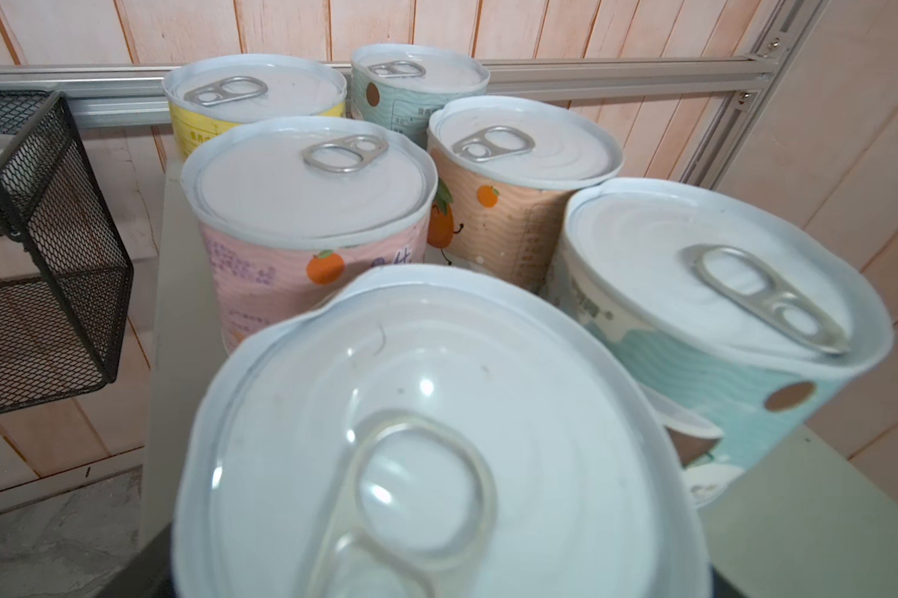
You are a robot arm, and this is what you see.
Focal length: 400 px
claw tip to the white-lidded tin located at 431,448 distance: 3.9 centimetres.
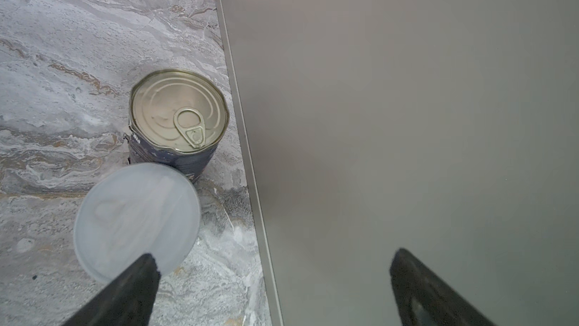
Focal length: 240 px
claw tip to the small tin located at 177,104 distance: 13.9 centimetres.
